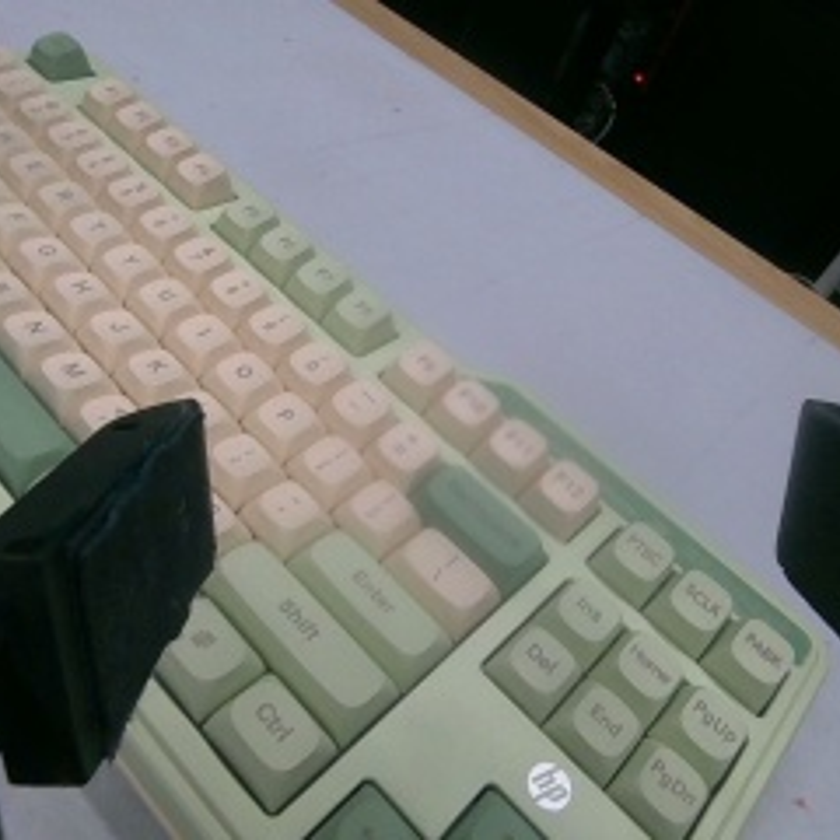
Width across the Ctrl key seen at [264, 733], please. Measure in centimeters. Round it. 2 cm
Checking: how far is the Ctrl key seen at [264, 733] from my camera right now in centimeters? Round it. 15 cm
how far away is the Ctrl key seen at [264, 733] from the keyboard seen at [477, 659]
Measure in centimeters. Round it. 5 cm
